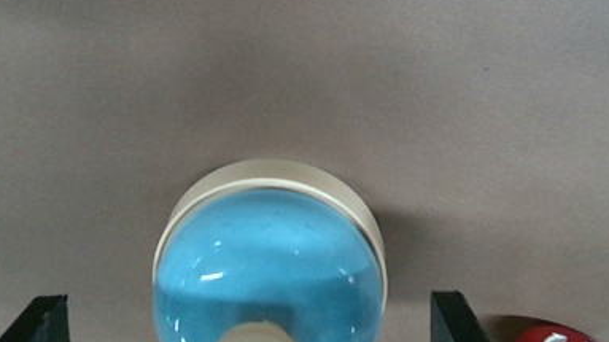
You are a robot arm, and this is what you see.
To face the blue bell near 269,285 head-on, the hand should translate 0.6 centimetres to the right and 1.6 centimetres up.
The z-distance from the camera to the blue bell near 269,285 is 13.9 centimetres.
